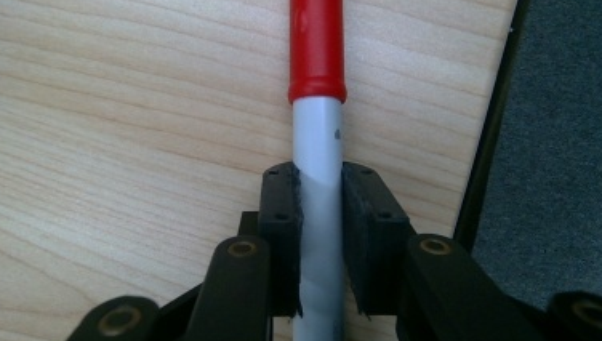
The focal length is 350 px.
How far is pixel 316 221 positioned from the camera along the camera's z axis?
84 mm

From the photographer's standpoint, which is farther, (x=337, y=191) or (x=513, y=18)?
(x=513, y=18)

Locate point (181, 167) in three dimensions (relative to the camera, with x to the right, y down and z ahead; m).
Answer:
(-0.039, -0.001, 0.111)

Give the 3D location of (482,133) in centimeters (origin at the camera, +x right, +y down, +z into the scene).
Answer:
(6.0, -1.2, 11.7)

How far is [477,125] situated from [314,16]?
67mm

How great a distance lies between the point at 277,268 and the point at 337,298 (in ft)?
0.072

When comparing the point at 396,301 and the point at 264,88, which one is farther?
the point at 264,88

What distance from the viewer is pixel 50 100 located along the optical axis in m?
0.110

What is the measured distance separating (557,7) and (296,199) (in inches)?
39.81

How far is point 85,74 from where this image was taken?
0.111 m

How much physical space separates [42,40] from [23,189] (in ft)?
0.162

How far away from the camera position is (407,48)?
0.382 feet

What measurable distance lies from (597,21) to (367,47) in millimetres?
1001

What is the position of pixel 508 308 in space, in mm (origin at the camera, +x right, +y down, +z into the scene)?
(32, 21, 54)

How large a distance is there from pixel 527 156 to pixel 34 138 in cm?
90.6

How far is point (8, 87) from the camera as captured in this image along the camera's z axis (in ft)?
0.359

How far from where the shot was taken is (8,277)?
0.352ft

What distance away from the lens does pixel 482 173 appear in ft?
0.381

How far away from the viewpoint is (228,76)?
113mm

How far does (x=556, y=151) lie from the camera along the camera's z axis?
2.616 ft

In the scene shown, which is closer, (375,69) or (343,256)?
(343,256)
